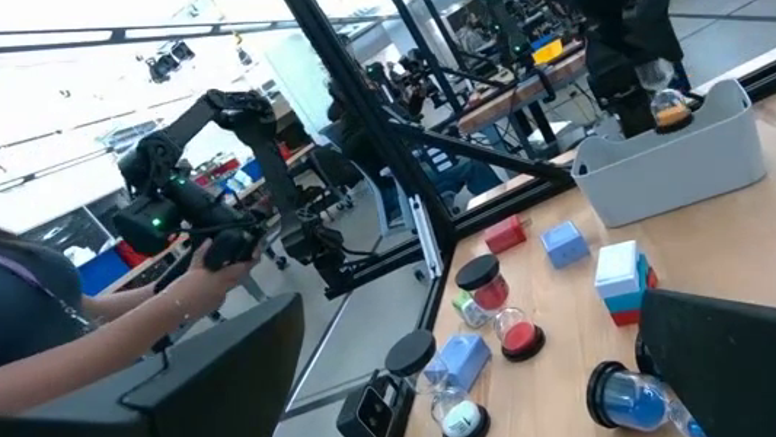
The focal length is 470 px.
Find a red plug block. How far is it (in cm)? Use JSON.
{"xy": [504, 235], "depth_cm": 69.9}
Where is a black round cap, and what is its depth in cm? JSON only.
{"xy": [411, 353], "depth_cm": 38.2}
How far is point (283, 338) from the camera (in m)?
0.095
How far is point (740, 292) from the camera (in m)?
0.380
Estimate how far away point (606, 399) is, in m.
0.318
